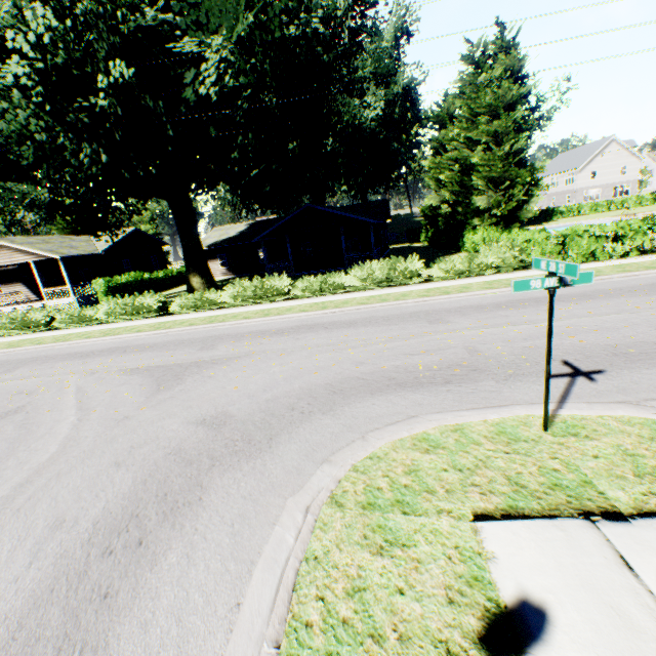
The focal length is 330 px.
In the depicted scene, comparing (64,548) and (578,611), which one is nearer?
(578,611)

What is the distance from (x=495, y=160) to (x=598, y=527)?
27096mm

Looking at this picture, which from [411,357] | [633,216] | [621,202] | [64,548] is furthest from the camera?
[621,202]

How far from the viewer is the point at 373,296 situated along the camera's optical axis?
15.5m

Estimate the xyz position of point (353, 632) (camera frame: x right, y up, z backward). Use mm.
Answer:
(210, -2549, -2742)

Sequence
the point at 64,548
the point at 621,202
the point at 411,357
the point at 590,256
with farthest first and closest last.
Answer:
1. the point at 621,202
2. the point at 590,256
3. the point at 411,357
4. the point at 64,548

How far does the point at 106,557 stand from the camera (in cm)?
391

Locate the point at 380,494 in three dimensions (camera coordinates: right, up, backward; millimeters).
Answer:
(660, -2083, -4102)

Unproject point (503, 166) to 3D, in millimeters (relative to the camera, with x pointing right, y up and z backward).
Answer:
(13181, 12105, -24594)

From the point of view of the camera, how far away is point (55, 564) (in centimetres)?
392

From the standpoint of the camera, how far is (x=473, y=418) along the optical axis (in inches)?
210

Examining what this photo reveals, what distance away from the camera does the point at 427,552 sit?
330cm

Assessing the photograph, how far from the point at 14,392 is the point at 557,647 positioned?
13.7 m

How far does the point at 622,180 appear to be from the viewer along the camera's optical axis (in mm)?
59375

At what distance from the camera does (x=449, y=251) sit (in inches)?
1200

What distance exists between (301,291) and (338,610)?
15427 millimetres

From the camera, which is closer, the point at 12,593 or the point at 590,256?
the point at 12,593

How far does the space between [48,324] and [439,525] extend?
24.0m

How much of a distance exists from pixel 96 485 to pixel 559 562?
20.4ft

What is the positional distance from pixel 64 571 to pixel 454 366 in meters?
7.26

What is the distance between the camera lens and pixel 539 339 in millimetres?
8180

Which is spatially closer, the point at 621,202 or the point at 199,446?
the point at 199,446

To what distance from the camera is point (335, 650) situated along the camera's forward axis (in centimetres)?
265
